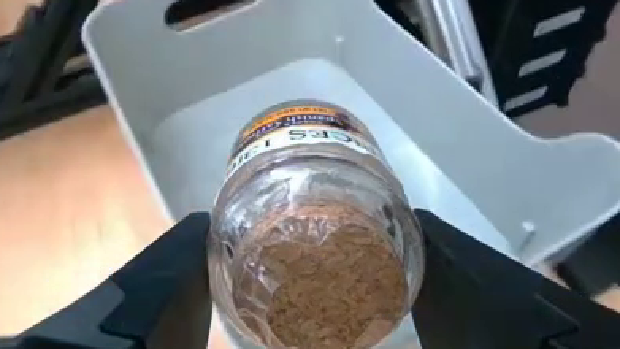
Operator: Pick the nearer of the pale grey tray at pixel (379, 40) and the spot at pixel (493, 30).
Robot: The pale grey tray at pixel (379, 40).
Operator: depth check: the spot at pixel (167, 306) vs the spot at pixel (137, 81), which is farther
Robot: The spot at pixel (137, 81).
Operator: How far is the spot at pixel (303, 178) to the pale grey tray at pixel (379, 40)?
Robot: 19.2 cm.
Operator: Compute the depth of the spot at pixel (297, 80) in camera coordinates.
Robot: 30.1 cm.
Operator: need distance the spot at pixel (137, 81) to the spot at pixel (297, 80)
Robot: 9.3 cm.
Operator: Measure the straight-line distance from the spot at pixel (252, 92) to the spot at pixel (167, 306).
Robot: 23.5 cm.
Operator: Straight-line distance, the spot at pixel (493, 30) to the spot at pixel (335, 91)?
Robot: 18.8 cm.
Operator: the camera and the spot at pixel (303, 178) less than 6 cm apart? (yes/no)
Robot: No.
